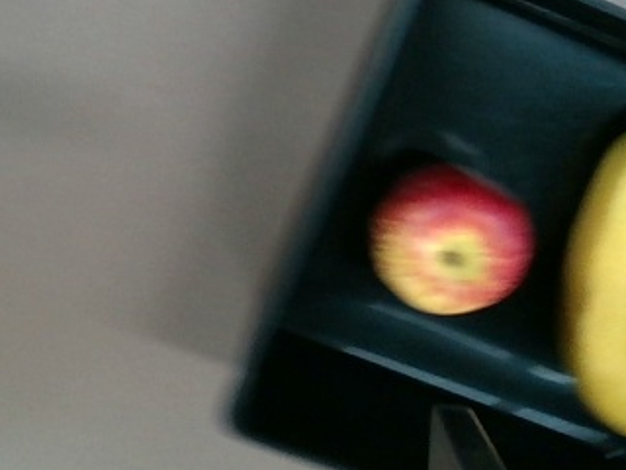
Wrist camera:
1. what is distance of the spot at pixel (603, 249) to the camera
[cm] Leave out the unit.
40.3
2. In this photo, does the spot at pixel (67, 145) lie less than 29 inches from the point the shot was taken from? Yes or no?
yes
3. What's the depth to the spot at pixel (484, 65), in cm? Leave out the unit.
39.9
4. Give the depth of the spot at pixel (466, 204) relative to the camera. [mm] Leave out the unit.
363
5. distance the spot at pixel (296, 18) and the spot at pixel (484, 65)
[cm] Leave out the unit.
10.2
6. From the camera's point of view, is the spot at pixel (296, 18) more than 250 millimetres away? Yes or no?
yes
